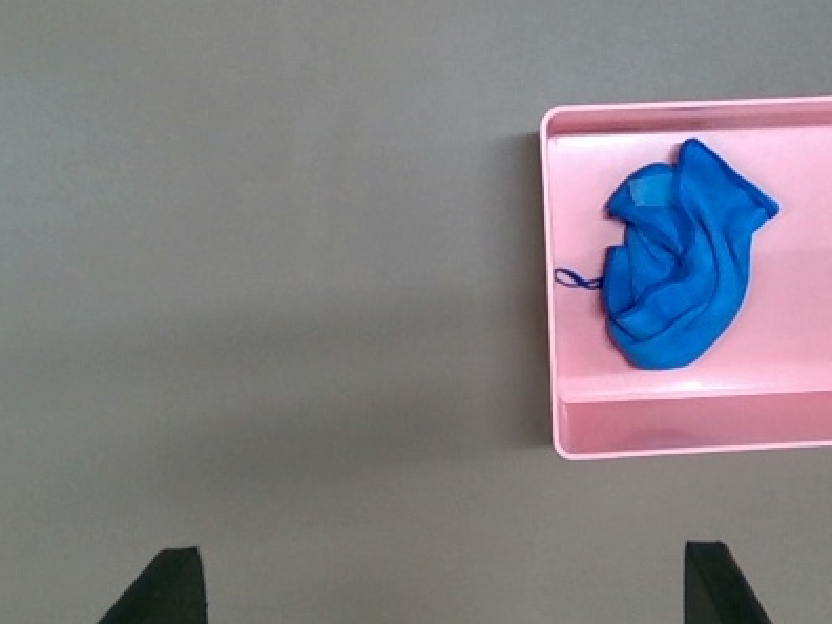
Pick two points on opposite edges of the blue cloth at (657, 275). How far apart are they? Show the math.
Real size: about 15.7 cm
Edges: (610, 334), (739, 175)
Size in pixels = sqrt((739 - 610)^2 + (334 - 175)^2) = 205 px
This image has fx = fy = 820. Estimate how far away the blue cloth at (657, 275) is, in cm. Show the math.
Distance from the camera = focal length * real size / size in pixels = 820 * 15.7 / 205 = 62.8 cm
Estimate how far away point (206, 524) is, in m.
0.674
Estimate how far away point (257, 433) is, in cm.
66.4
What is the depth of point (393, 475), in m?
0.669
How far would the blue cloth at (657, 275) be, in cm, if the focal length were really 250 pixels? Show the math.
Distance from the camera = focal length * real size / size in pixels = 250 * 15.7 / 205 = 19.1 cm
